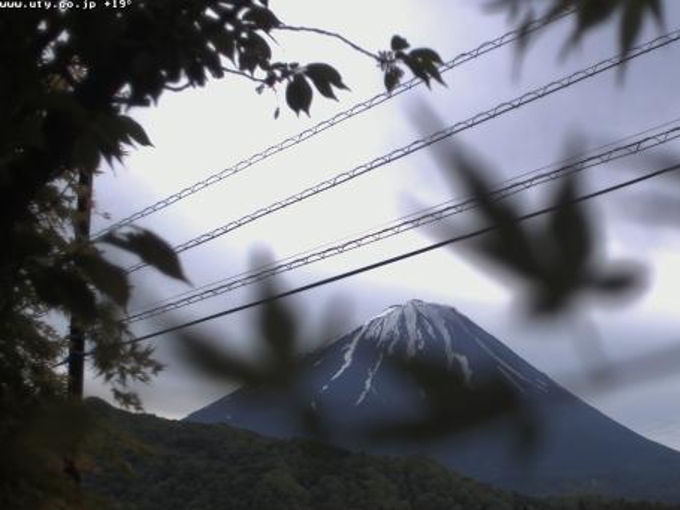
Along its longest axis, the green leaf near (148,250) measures 0.09 m.
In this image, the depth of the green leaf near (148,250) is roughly 1.82 m.
